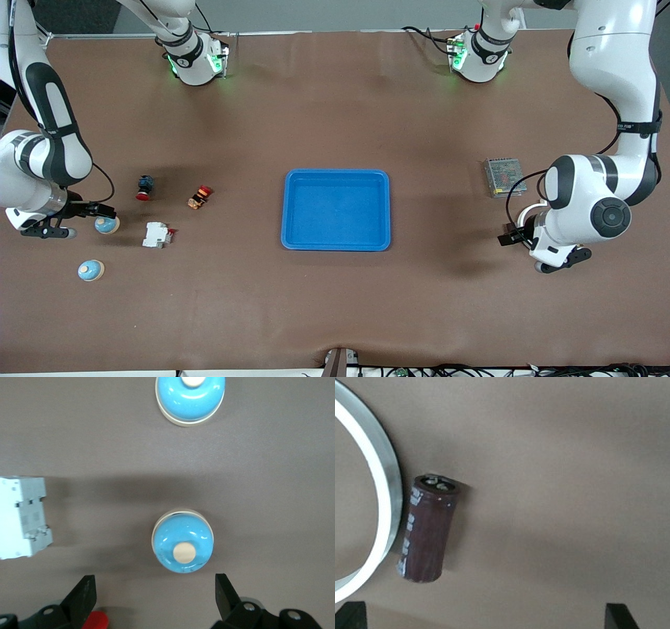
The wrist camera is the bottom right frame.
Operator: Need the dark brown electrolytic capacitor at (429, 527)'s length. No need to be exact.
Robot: 3 inches
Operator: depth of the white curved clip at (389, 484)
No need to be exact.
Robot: 10 inches
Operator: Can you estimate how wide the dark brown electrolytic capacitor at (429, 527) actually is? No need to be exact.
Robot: 1 inch
